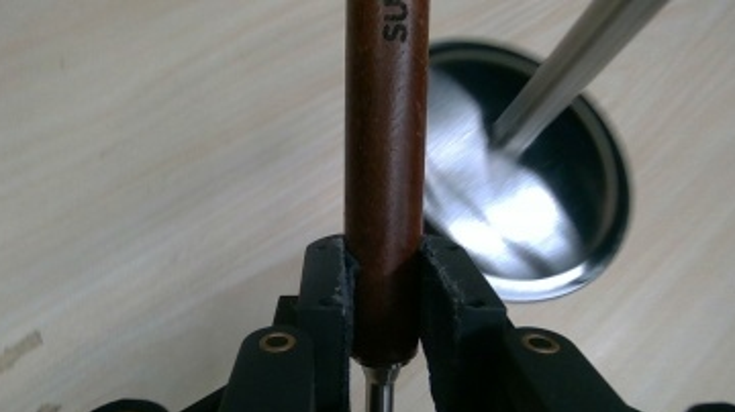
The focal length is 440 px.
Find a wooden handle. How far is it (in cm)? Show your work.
Position in the image: (384, 174)
Endpoints: (346, 183), (423, 183)
Size in pixels = 423 - 346 = 77 px
Real size ≈ 1.6 cm
Depth = focal length · real size / size in pixels = 440 · 1.6 / 77 = 9.1 cm
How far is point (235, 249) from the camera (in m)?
0.185
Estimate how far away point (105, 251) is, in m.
0.177
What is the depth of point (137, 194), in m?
0.186
